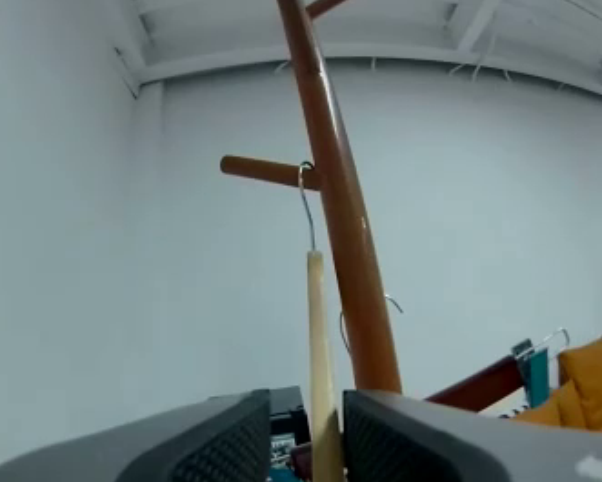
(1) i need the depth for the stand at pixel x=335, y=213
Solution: 0.6 ft
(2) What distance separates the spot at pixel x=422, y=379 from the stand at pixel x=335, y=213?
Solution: 4.0 ft
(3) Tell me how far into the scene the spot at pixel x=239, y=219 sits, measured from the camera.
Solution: 4.2 ft
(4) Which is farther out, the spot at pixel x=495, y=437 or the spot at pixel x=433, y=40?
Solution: the spot at pixel x=433, y=40
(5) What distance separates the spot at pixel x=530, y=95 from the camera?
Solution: 5.3 ft
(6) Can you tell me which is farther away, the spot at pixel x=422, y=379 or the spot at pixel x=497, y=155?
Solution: the spot at pixel x=497, y=155
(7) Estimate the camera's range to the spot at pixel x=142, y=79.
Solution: 4.5 ft
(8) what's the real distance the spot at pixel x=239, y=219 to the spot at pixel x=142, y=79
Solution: 3.5 ft
